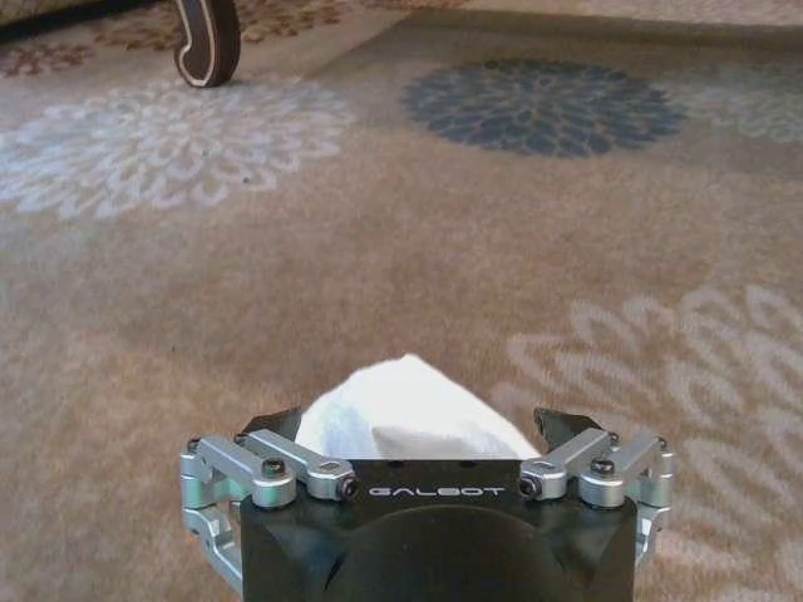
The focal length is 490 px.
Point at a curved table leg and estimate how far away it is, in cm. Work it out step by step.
Position in the image: (207, 55)
Endpoints: (182, 43), (239, 43)
Size in the image = 239 - 182 = 57 px
Physical size ≈ 8.2 cm
Distance from the camera = focal length * physical size / size in the image = 490 * 8.2 / 57 = 70.5 cm
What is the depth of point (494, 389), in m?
0.30
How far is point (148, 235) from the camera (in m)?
0.44
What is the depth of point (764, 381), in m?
0.30
